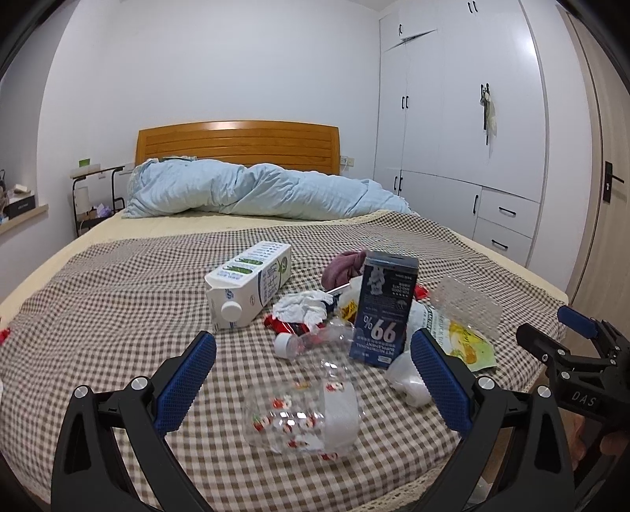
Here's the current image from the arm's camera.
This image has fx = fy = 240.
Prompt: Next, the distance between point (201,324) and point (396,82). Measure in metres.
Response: Approximately 2.44 metres.

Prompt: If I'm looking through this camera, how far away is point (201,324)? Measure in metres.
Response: Approximately 0.34 metres.

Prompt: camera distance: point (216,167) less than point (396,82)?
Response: Yes.

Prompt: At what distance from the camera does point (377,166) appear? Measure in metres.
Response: Approximately 2.23 metres.

